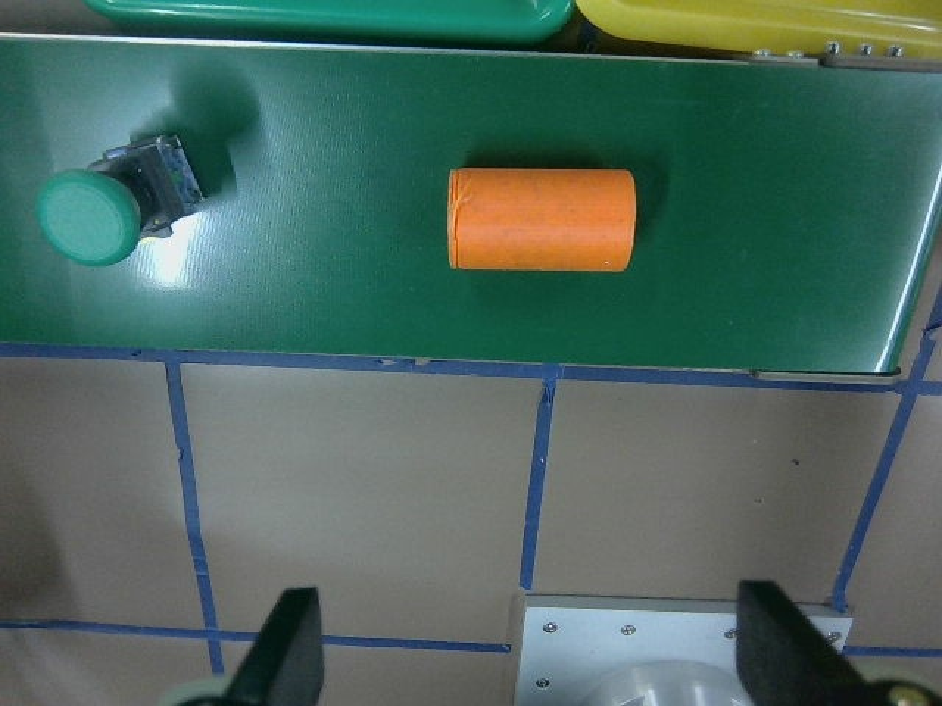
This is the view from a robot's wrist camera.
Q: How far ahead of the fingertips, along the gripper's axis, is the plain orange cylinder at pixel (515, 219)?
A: To be level with the plain orange cylinder at pixel (515, 219), the gripper must still advance 13.8 centimetres.
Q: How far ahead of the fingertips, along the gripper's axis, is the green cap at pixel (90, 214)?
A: To be level with the green cap at pixel (90, 214), the gripper must still advance 11.5 centimetres.
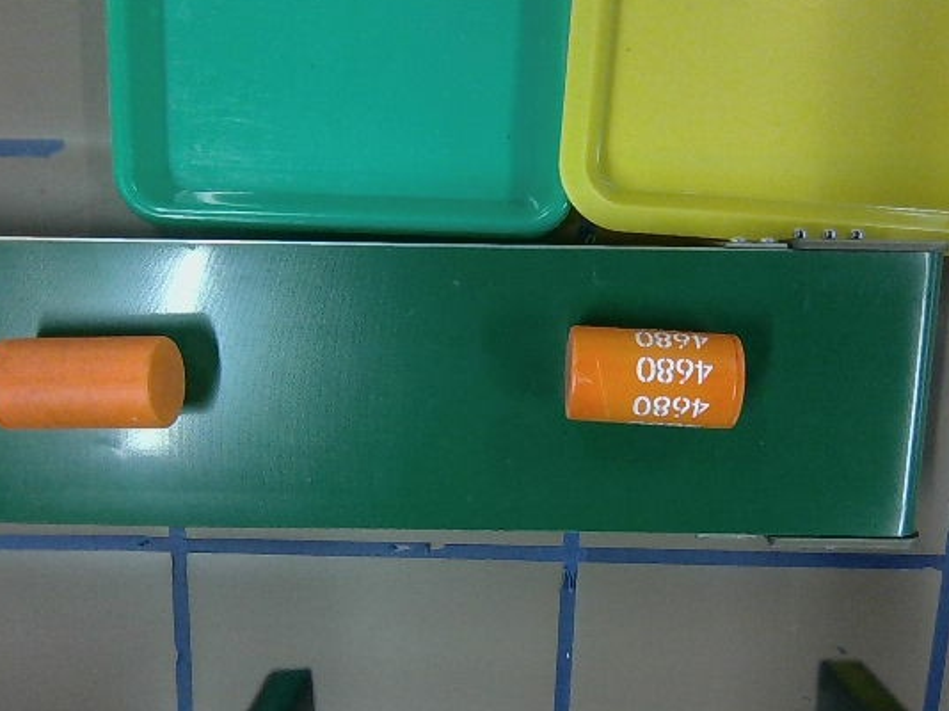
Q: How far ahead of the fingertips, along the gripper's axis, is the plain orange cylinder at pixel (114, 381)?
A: To be level with the plain orange cylinder at pixel (114, 381), the gripper must still advance 23.6 centimetres.
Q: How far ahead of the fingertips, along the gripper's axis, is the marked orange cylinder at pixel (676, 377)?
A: To be level with the marked orange cylinder at pixel (676, 377), the gripper must still advance 23.6 centimetres.
